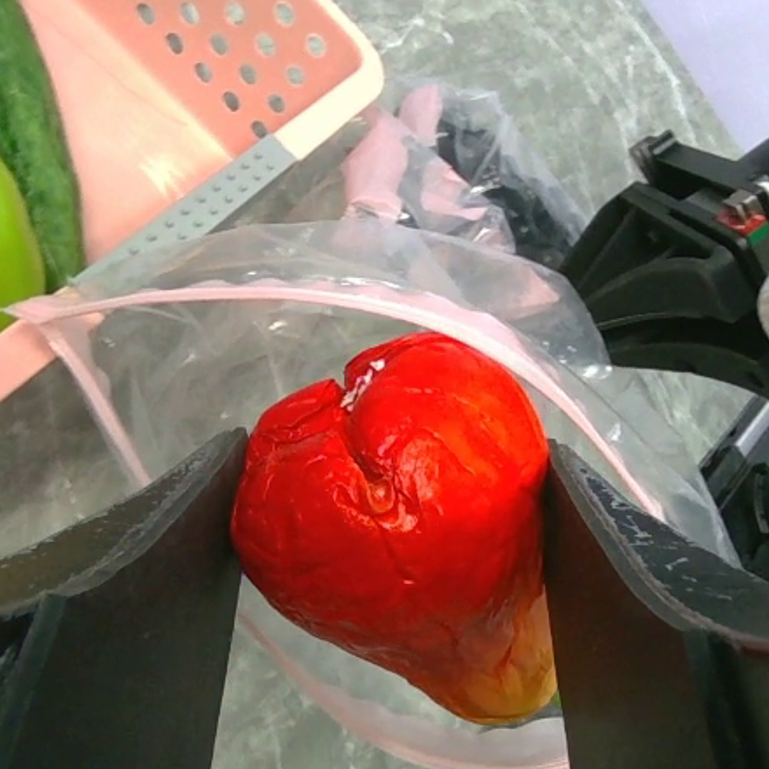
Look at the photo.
Between the red-orange fake fruit @ (395, 458) and the pink perforated basket @ (210, 60), how far is it?
A: 12.8cm
B: 22.9cm
Answer: B
For this image, determine the depth of the red-orange fake fruit.
A: 11.6cm
B: 5.3cm
C: 25.5cm
Answer: A
Estimate the camera's range to the pink perforated basket.
A: 18.5cm
B: 28.6cm
Answer: B
Before I pick it up, is the red-orange fake fruit wider than 10cm?
A: Yes
B: No
Answer: B
